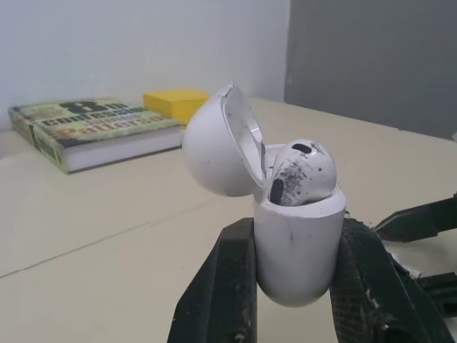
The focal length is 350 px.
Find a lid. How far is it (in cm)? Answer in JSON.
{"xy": [222, 142], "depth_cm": 6.7}
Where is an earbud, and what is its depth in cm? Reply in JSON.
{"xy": [304, 171], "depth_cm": 7.1}
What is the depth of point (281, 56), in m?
0.928
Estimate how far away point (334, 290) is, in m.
0.081
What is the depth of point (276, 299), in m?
0.081
